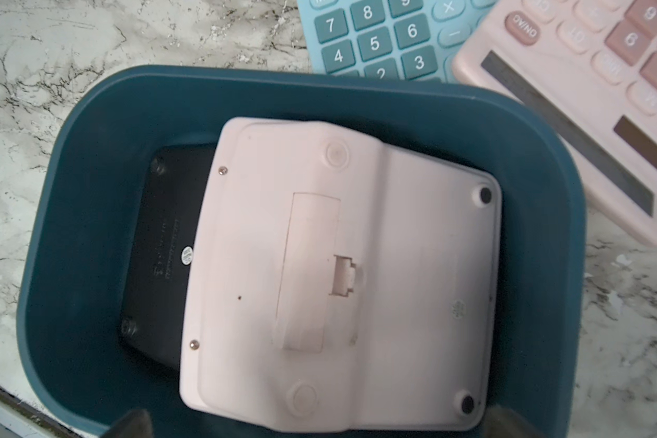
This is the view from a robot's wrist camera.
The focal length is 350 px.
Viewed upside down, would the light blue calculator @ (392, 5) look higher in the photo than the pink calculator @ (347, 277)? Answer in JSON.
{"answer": "no"}

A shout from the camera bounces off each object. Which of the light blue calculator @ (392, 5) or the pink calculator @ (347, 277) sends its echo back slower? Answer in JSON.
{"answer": "the light blue calculator"}

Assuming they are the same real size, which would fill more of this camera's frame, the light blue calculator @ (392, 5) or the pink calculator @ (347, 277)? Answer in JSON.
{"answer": "the pink calculator"}

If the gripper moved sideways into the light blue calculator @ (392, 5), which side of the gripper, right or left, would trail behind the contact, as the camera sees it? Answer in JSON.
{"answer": "left"}

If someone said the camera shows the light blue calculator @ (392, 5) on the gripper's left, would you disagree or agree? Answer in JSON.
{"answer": "disagree"}

